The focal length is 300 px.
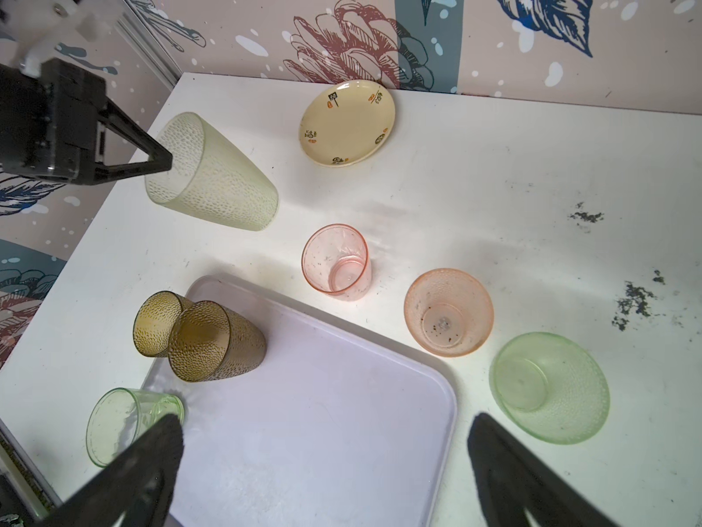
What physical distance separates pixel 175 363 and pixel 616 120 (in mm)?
560

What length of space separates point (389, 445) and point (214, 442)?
0.214m

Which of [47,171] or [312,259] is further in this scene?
[312,259]

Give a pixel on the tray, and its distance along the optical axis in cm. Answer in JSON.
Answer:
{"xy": [340, 365], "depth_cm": 35.0}

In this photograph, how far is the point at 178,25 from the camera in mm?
543

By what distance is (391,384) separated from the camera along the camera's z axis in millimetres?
331

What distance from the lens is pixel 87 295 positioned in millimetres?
487

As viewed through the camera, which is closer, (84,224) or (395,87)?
(395,87)

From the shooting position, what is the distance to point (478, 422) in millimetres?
96

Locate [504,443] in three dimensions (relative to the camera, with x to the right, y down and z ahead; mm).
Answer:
(41, 45, 83)

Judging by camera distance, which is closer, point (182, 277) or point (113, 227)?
point (182, 277)

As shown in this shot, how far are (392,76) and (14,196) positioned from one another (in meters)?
0.699

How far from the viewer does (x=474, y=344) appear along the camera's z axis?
26.4cm

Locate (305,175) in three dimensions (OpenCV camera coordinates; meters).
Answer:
(-0.073, -0.129, 0.457)

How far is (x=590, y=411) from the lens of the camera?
9.27 inches

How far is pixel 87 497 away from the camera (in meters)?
0.058

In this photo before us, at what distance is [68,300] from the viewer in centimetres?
49.4

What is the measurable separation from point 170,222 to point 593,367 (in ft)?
1.891
